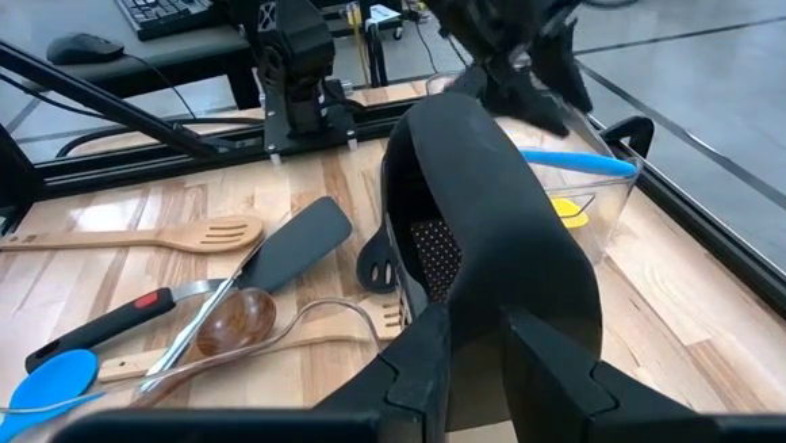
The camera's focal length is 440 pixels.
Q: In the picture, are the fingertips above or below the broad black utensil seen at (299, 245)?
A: below
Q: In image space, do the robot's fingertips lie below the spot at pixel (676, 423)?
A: no
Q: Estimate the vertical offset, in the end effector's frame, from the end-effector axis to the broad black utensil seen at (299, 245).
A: 9.6cm down
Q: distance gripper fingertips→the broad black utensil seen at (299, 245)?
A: 35.1cm
